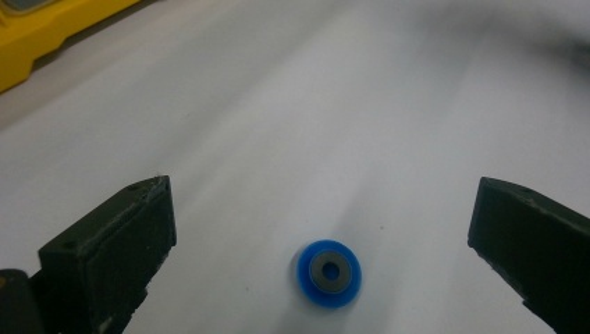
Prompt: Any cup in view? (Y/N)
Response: N

Prompt: distance camera the point at (185, 189)
I need it in mm.
Response: 155 millimetres

Prompt: Need depth of the point at (383, 242) from the camera. I need it in mm.
Response: 154 millimetres

Prompt: camera to the white tabletop at (292, 125) distance pls
I need it in mm. (Use n/a if it's out of view.)
Response: 187 millimetres

